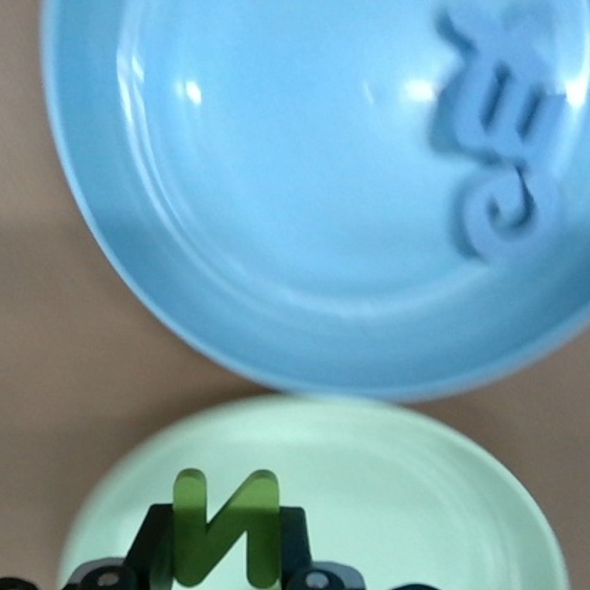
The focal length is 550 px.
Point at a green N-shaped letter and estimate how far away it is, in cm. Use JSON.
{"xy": [251, 512], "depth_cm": 14.6}
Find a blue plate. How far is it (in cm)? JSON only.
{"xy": [384, 198], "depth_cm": 18.8}
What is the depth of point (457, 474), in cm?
20.8
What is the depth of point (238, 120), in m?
0.18
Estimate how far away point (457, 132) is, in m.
0.18
